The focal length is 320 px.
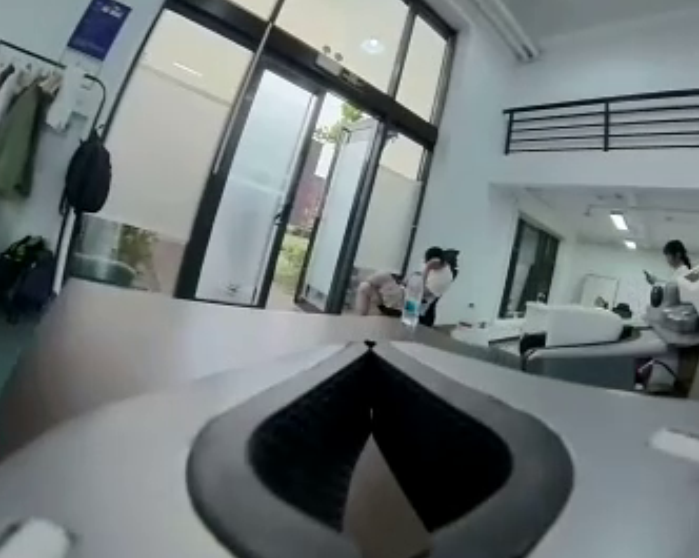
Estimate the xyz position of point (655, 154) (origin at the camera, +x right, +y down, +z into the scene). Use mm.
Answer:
(3653, -1230, 2634)

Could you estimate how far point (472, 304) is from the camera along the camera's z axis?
4.732 m

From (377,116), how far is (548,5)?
3.598 meters

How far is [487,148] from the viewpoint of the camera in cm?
414.6

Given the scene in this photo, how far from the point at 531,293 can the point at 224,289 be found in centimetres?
636.6

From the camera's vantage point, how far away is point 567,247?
6934 mm

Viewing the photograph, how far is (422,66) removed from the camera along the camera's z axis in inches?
137.27

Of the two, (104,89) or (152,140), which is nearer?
(104,89)

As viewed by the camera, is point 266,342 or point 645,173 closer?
point 266,342

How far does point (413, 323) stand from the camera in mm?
1262

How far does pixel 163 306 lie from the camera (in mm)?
741

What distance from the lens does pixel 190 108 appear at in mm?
2200

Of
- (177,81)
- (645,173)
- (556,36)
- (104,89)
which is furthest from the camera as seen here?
(556,36)

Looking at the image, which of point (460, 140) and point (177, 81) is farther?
point (460, 140)

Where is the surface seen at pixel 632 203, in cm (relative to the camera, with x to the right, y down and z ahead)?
(435.5, -90.3, 378.4)

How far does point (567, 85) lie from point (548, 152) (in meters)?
1.174

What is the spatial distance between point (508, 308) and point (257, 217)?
5.555 meters

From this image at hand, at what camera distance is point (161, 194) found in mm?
2299

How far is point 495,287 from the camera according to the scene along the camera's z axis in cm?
510.1

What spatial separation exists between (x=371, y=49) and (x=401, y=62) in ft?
1.498

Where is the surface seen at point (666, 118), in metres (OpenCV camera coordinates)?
(3.906, -1.680, 2.498)

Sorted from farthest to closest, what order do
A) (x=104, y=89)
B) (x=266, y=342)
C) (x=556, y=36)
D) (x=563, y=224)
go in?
1. (x=563, y=224)
2. (x=556, y=36)
3. (x=104, y=89)
4. (x=266, y=342)

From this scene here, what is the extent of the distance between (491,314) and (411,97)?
3.742 meters
